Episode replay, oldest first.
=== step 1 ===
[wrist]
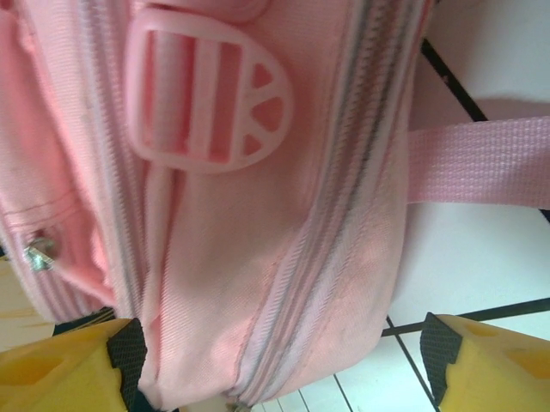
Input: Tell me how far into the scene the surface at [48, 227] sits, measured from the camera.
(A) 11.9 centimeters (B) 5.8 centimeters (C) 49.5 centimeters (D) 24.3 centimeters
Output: A
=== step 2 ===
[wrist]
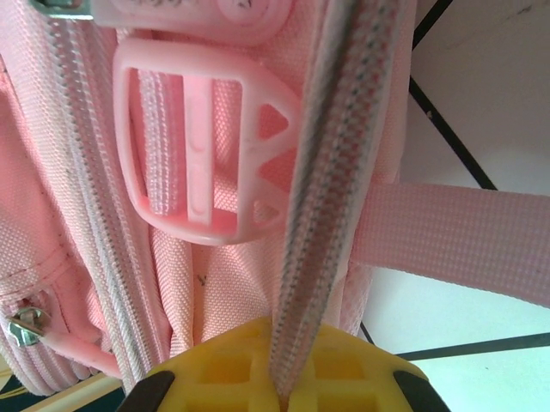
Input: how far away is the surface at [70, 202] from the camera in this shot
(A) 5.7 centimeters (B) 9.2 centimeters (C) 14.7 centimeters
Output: B
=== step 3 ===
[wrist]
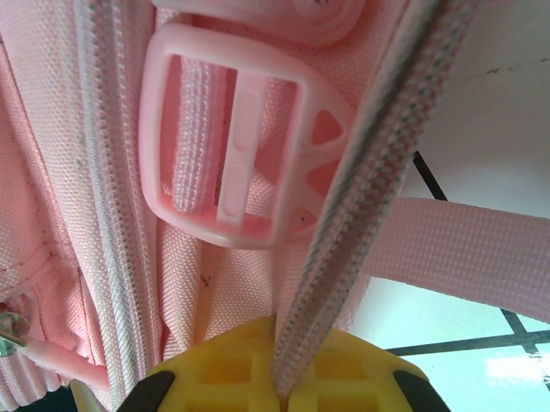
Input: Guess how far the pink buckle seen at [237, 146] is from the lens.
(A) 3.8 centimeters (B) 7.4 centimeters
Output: B
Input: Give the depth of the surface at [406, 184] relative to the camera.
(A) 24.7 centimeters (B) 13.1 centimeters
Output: B
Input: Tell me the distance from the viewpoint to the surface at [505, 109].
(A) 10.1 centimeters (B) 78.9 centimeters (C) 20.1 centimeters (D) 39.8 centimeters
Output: A
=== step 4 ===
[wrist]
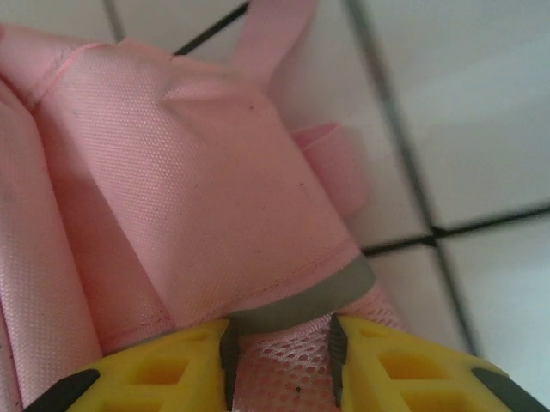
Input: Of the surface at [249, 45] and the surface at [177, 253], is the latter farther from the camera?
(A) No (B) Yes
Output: A
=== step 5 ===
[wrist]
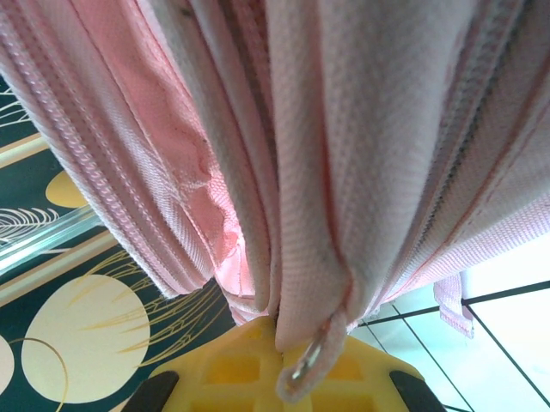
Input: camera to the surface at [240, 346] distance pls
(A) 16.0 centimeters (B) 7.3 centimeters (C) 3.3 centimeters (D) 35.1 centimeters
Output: B
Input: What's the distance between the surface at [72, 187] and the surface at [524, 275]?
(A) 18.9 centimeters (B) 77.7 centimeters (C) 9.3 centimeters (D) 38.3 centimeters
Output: B
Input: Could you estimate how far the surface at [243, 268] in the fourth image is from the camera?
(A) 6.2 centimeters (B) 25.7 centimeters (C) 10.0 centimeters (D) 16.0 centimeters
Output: C
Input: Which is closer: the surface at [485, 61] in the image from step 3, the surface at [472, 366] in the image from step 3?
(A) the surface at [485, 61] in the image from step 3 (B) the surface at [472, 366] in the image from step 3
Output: A
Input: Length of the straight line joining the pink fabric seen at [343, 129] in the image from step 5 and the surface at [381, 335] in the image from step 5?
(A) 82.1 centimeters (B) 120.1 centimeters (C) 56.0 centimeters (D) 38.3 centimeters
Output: D
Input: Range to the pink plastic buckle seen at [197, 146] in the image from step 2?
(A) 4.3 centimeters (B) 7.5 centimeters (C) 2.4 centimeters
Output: B
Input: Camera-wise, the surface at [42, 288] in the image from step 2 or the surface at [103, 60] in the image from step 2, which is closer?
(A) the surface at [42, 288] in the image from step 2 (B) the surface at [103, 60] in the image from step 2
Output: B
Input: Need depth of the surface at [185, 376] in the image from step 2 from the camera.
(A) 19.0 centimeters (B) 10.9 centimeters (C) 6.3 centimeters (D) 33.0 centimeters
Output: C
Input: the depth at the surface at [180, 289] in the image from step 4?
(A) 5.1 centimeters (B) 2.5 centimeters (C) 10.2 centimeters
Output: C
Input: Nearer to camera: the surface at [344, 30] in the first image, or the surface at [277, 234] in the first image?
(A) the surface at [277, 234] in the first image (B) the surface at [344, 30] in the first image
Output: B
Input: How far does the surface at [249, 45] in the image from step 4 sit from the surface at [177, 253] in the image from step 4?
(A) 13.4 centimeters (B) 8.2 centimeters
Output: B
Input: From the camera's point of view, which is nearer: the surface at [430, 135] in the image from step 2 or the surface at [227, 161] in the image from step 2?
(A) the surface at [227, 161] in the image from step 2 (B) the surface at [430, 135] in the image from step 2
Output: A
